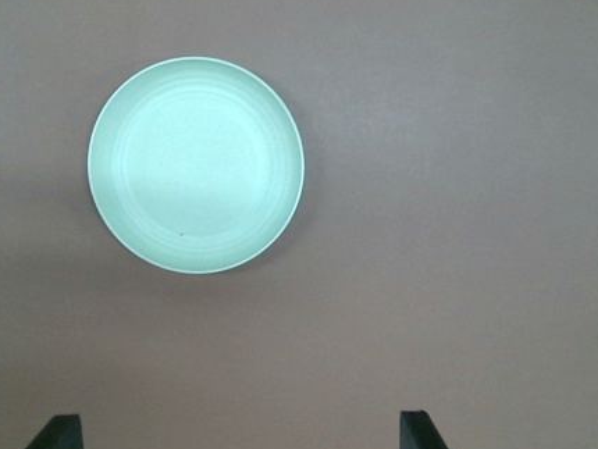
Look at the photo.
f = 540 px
TCP to the green plate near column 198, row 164 along tool axis: 42.9 cm
the green plate alignment move from the tool axis: 7.0 cm to the left and 7.8 cm up
